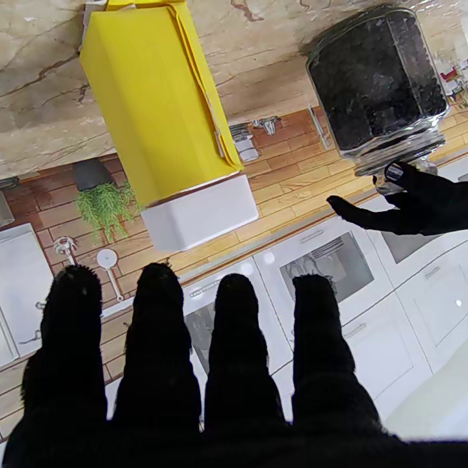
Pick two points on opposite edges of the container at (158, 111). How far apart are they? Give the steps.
Physical size ~ 7.1 cm
Opposite edges: (111, 138), (220, 100)
Size in the image = sqrt((220 - 111)**2 + (138 - 100)**2) = 115 px
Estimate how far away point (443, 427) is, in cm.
78.5
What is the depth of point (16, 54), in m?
0.205
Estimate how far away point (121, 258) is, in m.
0.581
